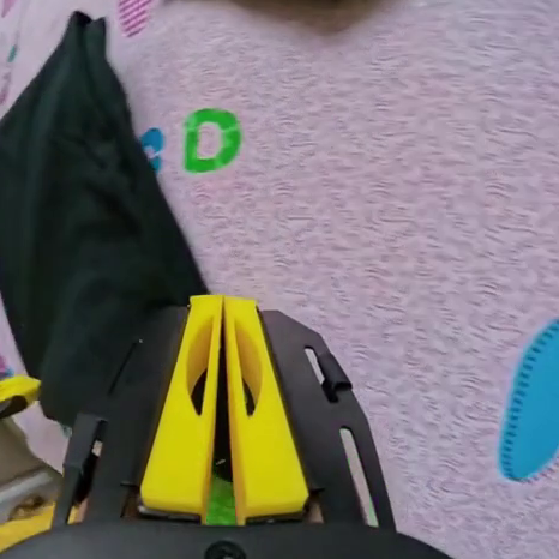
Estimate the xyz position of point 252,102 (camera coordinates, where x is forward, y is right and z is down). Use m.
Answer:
(0.146, -0.010, -0.083)

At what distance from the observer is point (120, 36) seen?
194 mm

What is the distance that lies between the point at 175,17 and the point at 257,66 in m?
0.081

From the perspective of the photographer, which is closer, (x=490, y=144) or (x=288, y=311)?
(x=490, y=144)

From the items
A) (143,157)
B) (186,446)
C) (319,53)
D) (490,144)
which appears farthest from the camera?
(143,157)

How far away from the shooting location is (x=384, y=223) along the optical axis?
0.404ft

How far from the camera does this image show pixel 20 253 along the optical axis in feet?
0.701

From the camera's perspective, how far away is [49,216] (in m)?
0.193

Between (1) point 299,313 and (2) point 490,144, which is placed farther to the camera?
(1) point 299,313

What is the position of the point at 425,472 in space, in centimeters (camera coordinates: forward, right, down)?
(11.3, 6.0, 7.3)

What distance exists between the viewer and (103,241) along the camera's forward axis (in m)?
0.173

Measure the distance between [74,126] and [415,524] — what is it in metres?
0.275

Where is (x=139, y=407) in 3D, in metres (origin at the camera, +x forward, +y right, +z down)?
(0.069, -0.031, 0.029)

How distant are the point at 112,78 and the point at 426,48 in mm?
163

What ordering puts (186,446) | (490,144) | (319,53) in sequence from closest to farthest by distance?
(186,446)
(490,144)
(319,53)

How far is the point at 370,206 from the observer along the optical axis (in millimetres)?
126

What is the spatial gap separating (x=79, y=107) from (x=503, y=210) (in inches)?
8.66

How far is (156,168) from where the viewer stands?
0.569 ft

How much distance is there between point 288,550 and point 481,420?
0.094 metres

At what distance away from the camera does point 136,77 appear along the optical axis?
0.611ft

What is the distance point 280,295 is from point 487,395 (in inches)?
3.66

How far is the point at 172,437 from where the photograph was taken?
6.4 cm

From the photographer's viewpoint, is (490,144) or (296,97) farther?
(296,97)
